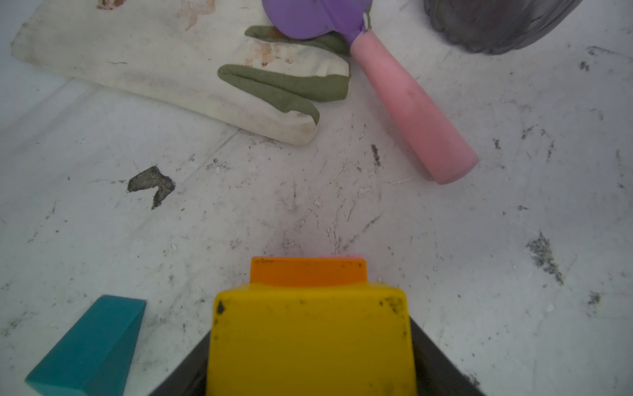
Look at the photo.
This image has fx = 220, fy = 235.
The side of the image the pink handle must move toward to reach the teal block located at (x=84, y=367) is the left.
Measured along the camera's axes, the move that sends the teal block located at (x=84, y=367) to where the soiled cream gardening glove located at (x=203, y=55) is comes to 2.8 centimetres to the right, 17.4 centimetres up and 5.9 centimetres forward.
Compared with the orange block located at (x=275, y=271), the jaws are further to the right in the image.
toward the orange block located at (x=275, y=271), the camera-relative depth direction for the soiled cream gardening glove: closer
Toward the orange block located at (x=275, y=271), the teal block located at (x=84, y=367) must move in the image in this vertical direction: up.
